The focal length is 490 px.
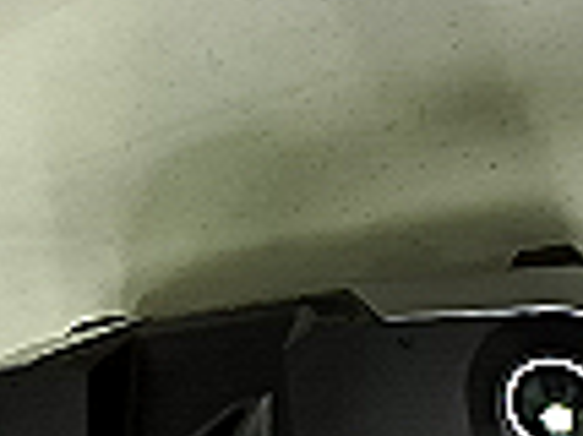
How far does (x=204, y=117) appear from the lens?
29.68 inches

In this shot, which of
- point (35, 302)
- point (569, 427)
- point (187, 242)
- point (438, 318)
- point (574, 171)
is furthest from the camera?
point (35, 302)

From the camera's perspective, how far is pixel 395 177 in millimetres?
617

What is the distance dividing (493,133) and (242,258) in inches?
14.76

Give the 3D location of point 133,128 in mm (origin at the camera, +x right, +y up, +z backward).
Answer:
(-248, 144, -814)

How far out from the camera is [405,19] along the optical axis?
0.624m

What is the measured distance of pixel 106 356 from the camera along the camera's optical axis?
0.464 m

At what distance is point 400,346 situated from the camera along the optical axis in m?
0.317

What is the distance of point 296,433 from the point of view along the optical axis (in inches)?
13.45

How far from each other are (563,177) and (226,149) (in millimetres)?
455

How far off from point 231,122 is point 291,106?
9.8 centimetres

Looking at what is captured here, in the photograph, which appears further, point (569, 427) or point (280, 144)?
point (280, 144)

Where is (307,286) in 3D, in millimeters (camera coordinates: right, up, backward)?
(23, -91, -657)

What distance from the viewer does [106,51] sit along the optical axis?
0.847 m

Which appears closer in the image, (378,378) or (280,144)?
(378,378)

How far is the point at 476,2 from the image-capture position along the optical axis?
585 mm

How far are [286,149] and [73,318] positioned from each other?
45.5cm

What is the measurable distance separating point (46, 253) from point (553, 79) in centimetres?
82.1

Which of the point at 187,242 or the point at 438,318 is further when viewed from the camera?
the point at 187,242

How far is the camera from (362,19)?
2.134ft

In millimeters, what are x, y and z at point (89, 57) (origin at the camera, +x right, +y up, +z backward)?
(-333, 270, -862)

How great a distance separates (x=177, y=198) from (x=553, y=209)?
0.524 meters

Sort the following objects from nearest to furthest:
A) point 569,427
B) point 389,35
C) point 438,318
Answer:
point 569,427
point 438,318
point 389,35
